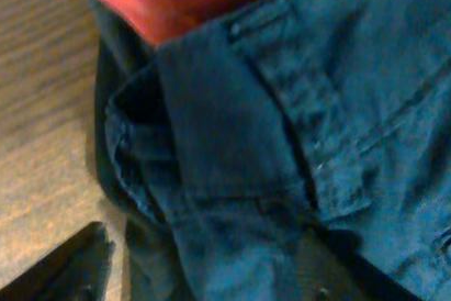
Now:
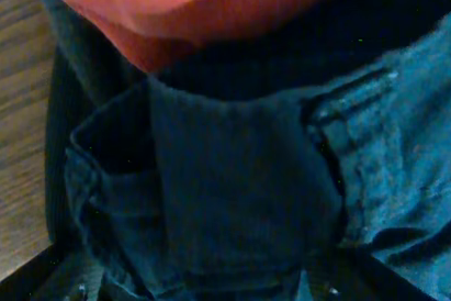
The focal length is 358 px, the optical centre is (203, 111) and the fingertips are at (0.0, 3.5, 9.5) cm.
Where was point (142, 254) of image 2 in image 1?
[161, 189]
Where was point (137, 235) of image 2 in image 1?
[157, 173]
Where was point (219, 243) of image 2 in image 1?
[212, 167]
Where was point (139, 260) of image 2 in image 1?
[159, 194]
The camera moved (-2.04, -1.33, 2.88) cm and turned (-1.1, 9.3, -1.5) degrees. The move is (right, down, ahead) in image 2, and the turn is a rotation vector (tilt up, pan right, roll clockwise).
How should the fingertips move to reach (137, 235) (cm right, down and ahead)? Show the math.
Match in image 1: (157, 173)
Lens distortion: small
With the camera's turn undone = (157, 173) rotated by (1.1, -9.3, 1.5) degrees = (95, 166)
Shift in y = 166 - 235 = -69 px
Pixels from centre = 166 - 111 = 55 px
Depth = (focal length × move down - pixels from centre × move ahead) / shift = (358 × (-1.33) - 55 × 2.88) / (-69) = (-476.14 - 158.4) / (-69) = -634.54 / (-69) = 9.2 cm
Right of the camera = (x - centre x) × depth / focal length = (137 - 203) × 9.2 / 358 = -1.7 cm
Down from the camera = (y - centre y) × depth / focal length = (235 - 111) × 9.2 / 358 = 3.2 cm
From the fingertips = (right, down, depth) - fingertips = (-1.7, 3.2, 9.2) - (0.0, 3.5, 9.5) = (-1.7, -0.3, -0.3) cm
Would closing now pinch that exact spot? yes
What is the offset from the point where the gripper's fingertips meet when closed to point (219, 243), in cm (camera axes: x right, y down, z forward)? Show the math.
Match in image 1: (212, 167)
Lens distortion: small
With the camera's turn undone = (212, 167) rotated by (1.1, -9.3, 1.5) degrees = (152, 160)
Shift in y = 160 - 243 = -83 px
Pixels from centre = 160 - 111 = 49 px
Depth = (focal length × move down - pixels from centre × move ahead) / shift = (358 × (-1.33) - 49 × 2.88) / (-83) = (-476.14 - 141.12) / (-83) = -617.26 / (-83) = 7.4 cm
Right of the camera = (x - centre x) × depth / focal length = (219 - 203) × 7.4 / 358 = 0.3 cm
Down from the camera = (y - centre y) × depth / focal length = (243 - 111) × 7.4 / 358 = 2.7 cm
From the fingertips = (right, down, depth) - fingertips = (0.3, 2.7, 7.4) - (0.0, 3.5, 9.5) = (0.3, -0.8, -2.1) cm
Would closing now pinch that exact spot? maybe
